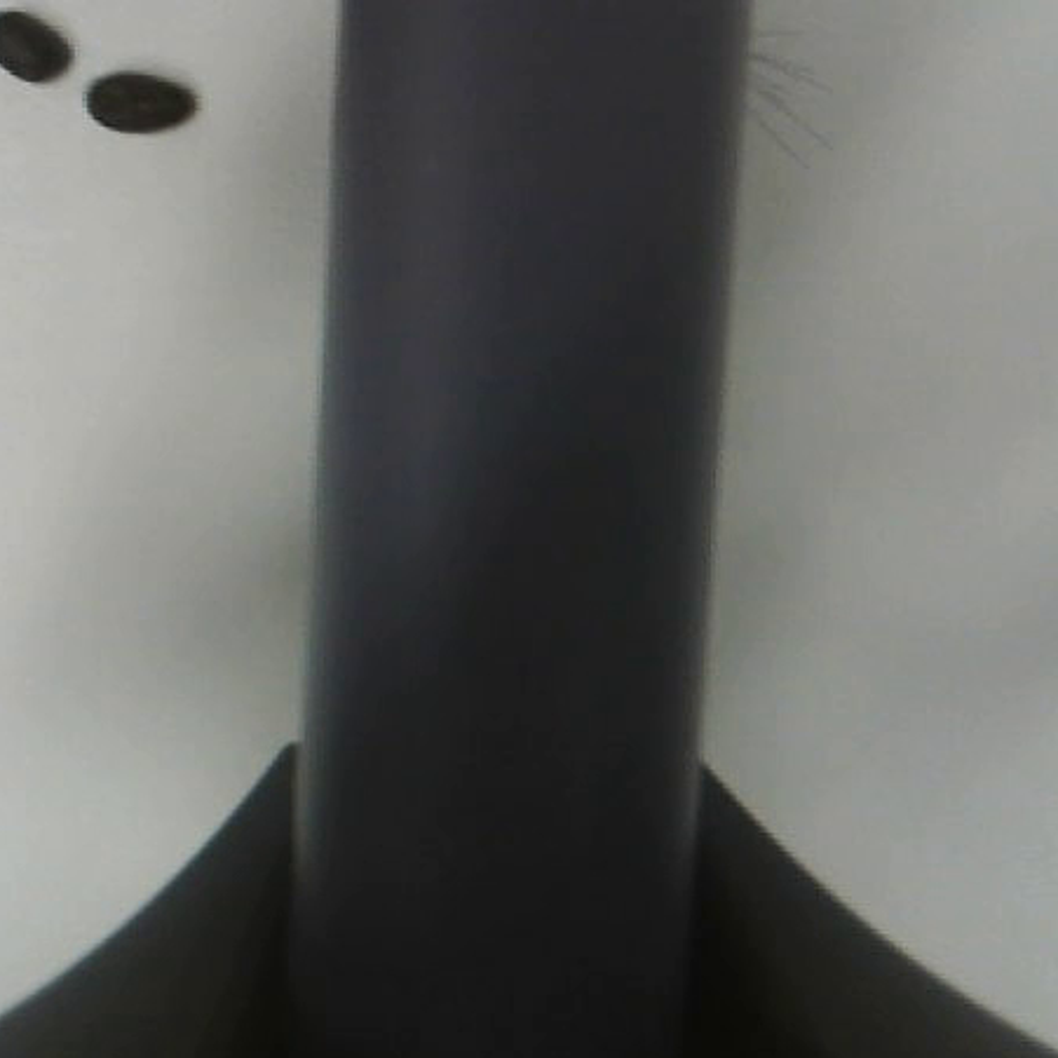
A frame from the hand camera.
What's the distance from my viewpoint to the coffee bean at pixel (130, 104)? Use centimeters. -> Roughly 15.0 centimeters from the viewpoint.
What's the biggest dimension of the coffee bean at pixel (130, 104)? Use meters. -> around 0.013 meters
